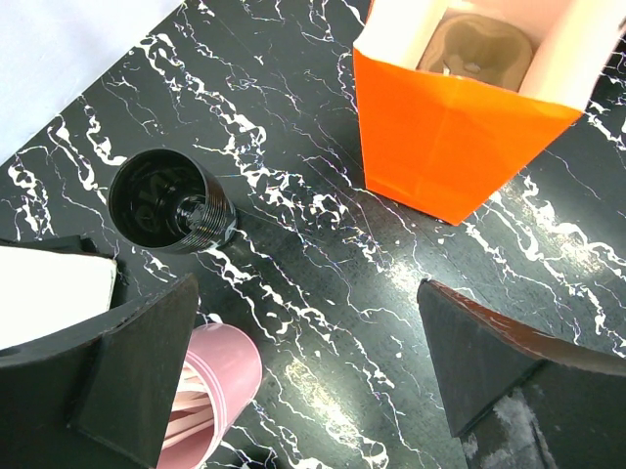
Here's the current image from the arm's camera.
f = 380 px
the spot at pixel (181,329) depth value: 13.0 centimetres
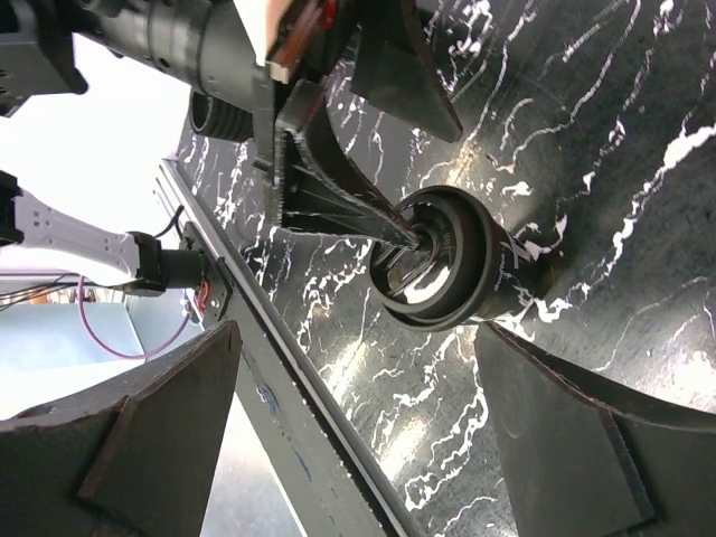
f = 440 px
the spot at pixel (360,99) depth value: 45.0 centimetres
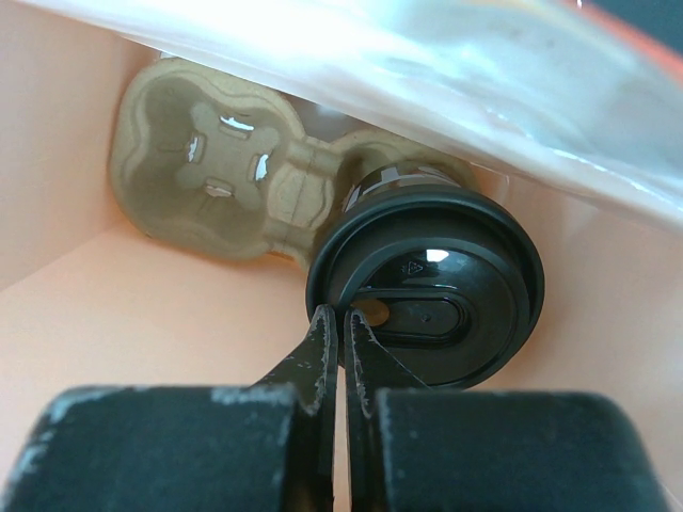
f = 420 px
the spot at pixel (139,431) depth value: 3.2 centimetres
